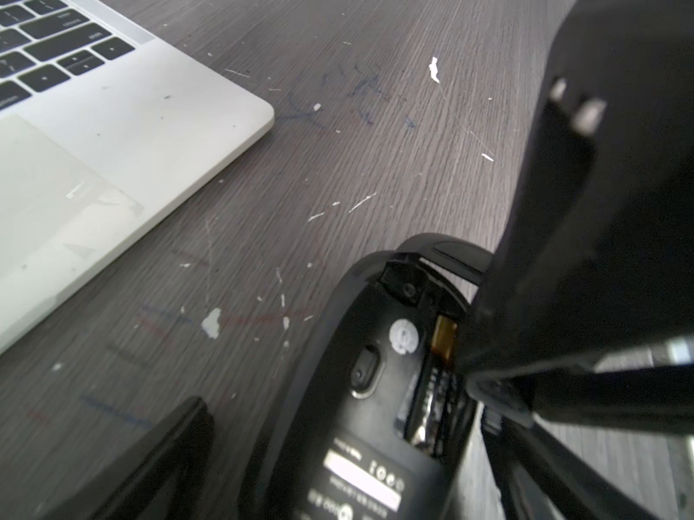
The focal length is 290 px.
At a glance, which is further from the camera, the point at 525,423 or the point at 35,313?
the point at 35,313

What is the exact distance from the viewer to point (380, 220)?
0.149 metres

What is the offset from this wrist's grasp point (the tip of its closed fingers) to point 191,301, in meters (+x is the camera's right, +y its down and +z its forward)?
(-0.059, -0.032, 0.015)

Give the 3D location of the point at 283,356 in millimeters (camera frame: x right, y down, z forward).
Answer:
(-24, 34, 110)

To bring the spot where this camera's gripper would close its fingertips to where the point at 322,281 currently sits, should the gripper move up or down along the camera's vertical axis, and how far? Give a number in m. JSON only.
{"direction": "up", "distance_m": 0.038}

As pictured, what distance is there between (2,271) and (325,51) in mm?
210

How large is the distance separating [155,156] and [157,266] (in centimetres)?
5.1

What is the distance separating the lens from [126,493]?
63 millimetres

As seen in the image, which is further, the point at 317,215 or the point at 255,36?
the point at 255,36

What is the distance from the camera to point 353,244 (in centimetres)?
14.0

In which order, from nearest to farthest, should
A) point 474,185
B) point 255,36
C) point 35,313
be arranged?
point 35,313
point 474,185
point 255,36

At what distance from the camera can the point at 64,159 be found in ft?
0.399

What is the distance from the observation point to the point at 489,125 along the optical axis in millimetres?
206

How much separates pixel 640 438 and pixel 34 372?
22.8 centimetres

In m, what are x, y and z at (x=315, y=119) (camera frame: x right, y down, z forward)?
(-0.019, -0.080, 0.173)

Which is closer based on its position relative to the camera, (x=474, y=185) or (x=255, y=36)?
(x=474, y=185)

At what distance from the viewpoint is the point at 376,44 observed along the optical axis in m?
0.227

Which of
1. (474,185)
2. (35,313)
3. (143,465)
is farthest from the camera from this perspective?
(474,185)

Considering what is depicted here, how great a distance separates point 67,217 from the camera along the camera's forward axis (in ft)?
0.364

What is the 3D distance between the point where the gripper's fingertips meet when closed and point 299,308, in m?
0.041

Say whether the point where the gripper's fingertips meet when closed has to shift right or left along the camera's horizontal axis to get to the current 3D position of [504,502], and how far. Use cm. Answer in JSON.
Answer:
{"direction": "right", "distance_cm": 4.7}

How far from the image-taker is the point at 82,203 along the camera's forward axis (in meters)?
0.115

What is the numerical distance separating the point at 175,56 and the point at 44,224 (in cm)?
11.4

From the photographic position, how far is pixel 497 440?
0.091 m

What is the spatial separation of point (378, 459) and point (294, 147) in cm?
14.1

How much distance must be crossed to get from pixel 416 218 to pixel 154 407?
13.4cm

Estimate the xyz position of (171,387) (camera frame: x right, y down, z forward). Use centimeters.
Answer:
(-5.9, 4.0, 9.8)
